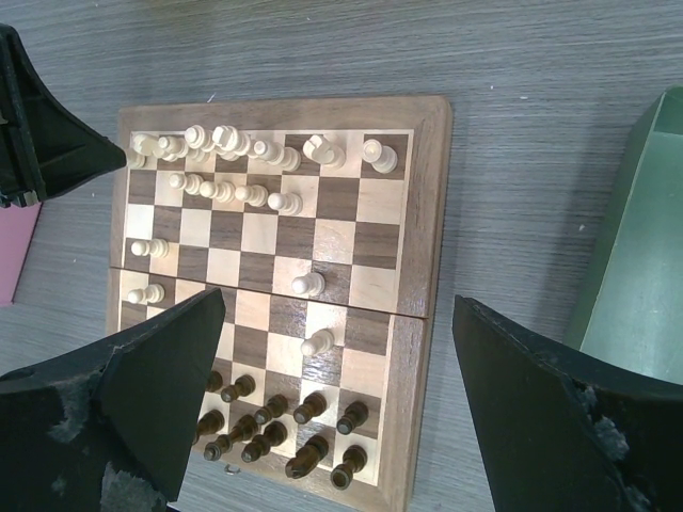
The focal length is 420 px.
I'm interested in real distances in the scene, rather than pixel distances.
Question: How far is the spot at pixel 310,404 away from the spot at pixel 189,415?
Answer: 6.9 in

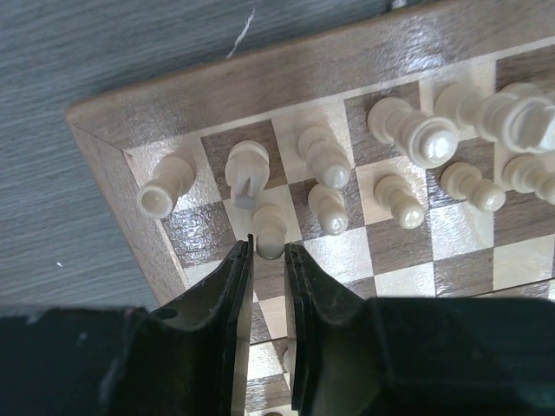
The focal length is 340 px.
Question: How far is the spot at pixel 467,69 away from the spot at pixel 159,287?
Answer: 6.7 in

